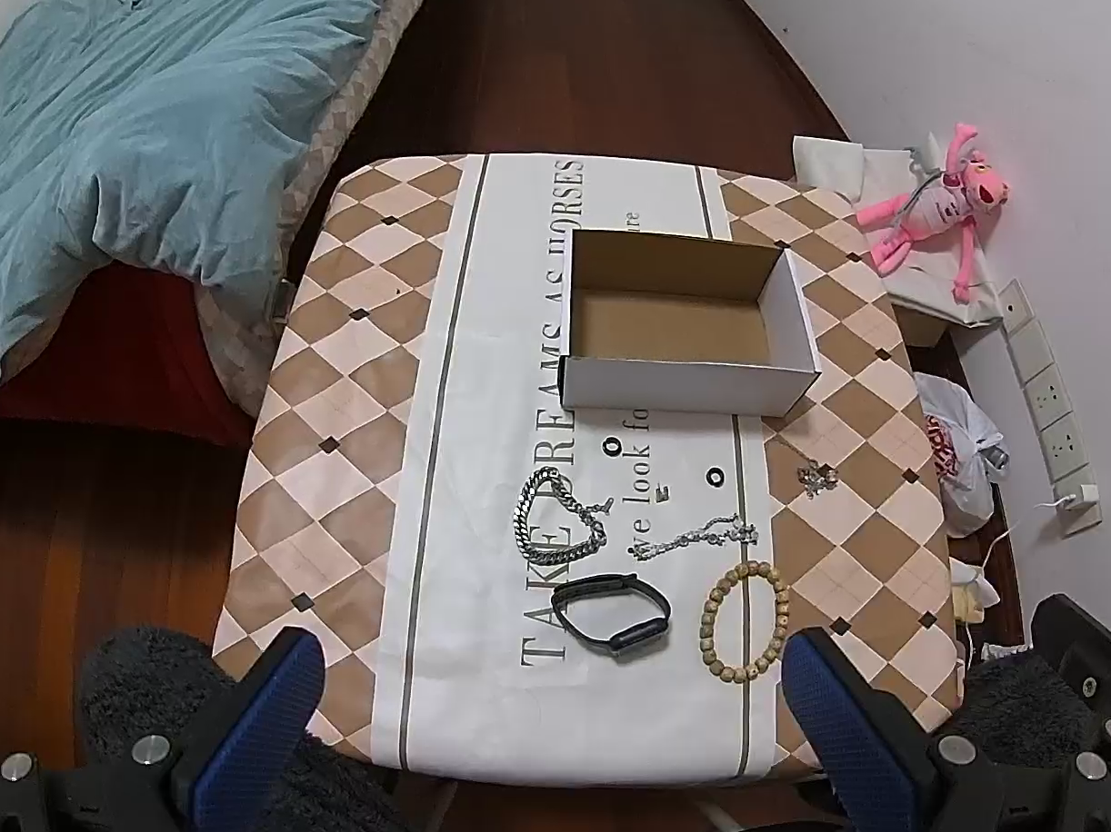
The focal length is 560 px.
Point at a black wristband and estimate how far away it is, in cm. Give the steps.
Pixel: (614, 582)
Edge pixels: (604, 574), (620, 654)
Size in the image = sqrt((620 - 604)**2 + (654 - 574)**2) = 82 px
Actual size ~ 5.3 cm
Depth = focal length * actual size / size in the image = 560 * 5.3 / 82 = 36.2 cm
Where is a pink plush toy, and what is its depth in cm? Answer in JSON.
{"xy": [966, 189], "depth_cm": 67.1}
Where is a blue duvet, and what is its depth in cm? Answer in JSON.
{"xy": [144, 115], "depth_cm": 35.0}
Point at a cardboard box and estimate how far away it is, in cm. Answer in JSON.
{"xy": [689, 324], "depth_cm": 44.3}
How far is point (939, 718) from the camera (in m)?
0.323
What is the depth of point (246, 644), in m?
0.343
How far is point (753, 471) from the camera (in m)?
0.398
